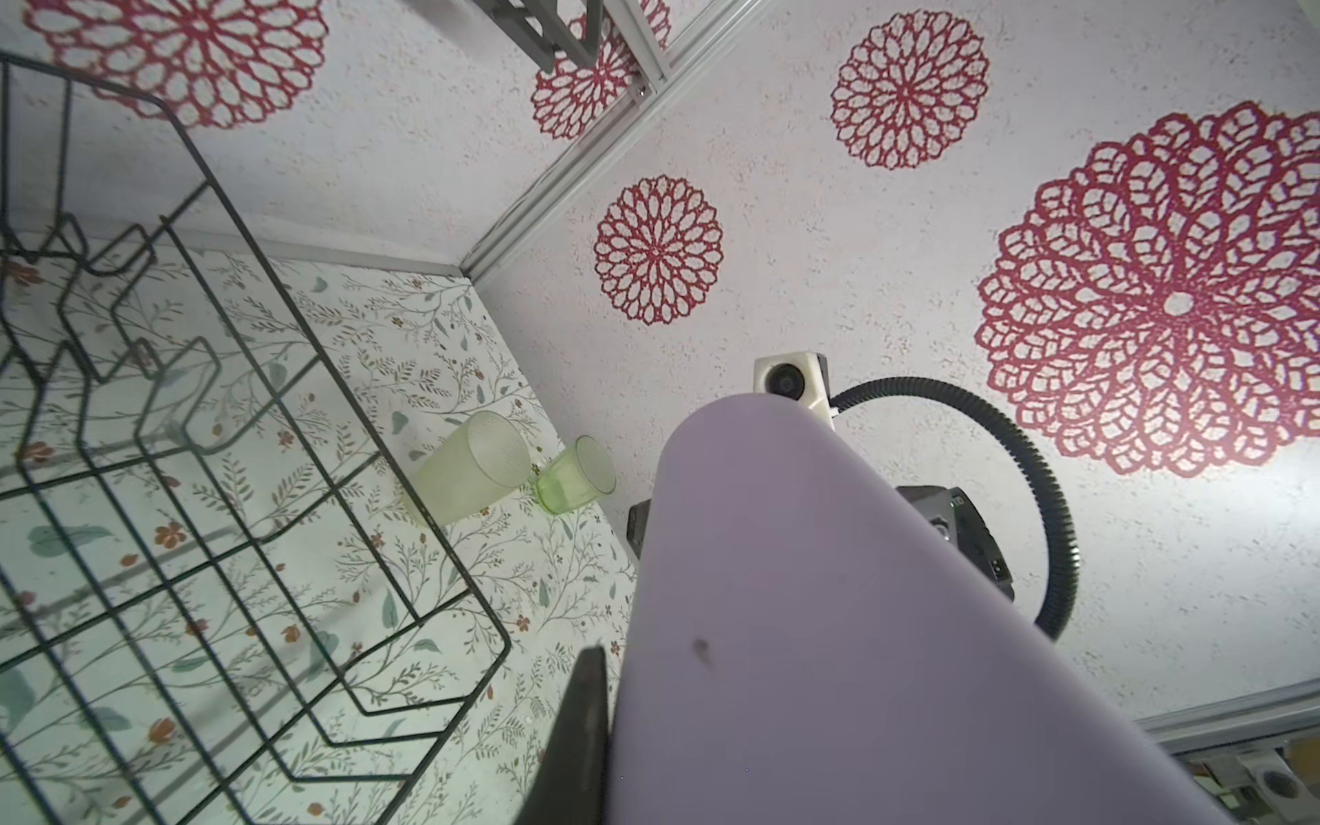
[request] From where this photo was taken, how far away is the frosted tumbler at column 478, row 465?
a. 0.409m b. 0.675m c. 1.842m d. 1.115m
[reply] a
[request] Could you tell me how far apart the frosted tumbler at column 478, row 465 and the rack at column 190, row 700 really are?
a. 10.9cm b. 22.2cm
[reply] b
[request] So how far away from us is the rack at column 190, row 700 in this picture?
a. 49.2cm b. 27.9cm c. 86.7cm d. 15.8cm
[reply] b
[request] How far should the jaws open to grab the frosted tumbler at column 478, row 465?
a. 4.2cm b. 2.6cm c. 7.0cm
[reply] c
